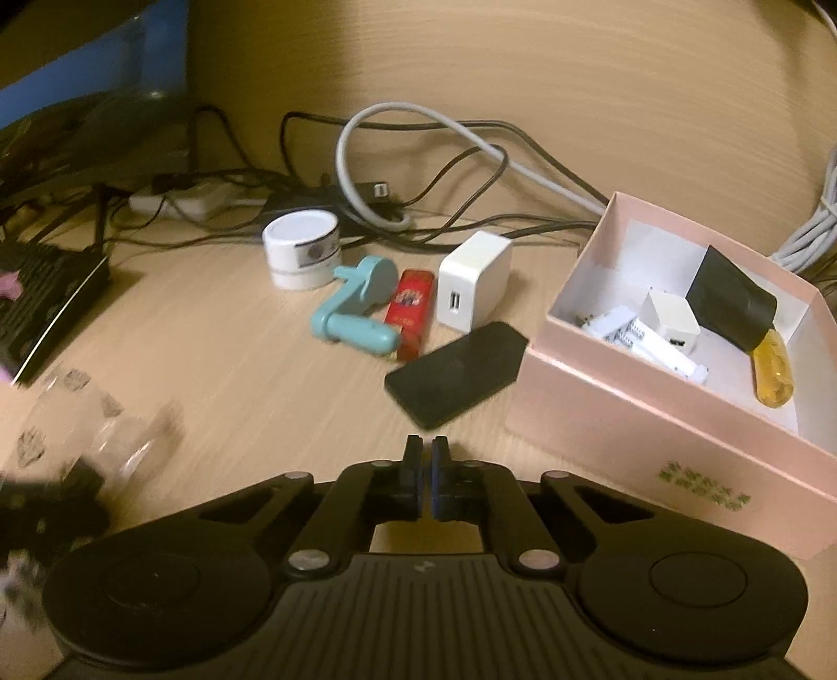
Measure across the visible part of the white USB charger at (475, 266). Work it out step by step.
True size ≈ 6.1 cm
Edge pixels: (460, 331), (484, 231)
Size in the image = √((484 - 460)² + (331 - 231)²) = 103 px
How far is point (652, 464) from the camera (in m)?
0.130
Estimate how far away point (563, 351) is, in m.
0.131
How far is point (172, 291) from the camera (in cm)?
26.5
